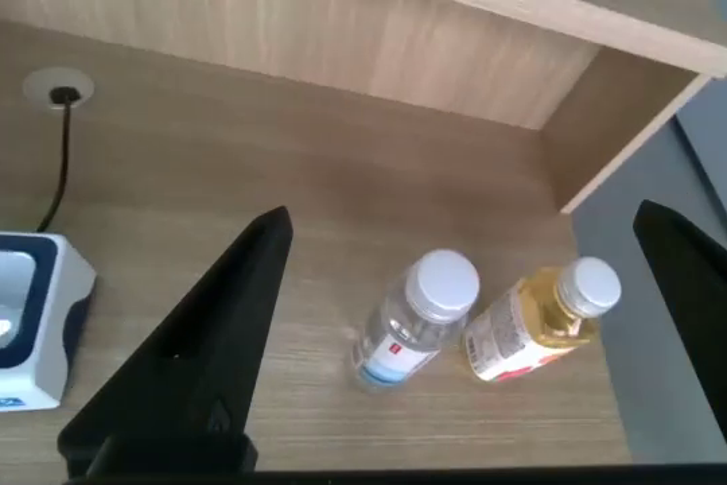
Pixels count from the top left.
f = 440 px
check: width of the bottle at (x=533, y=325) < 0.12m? yep
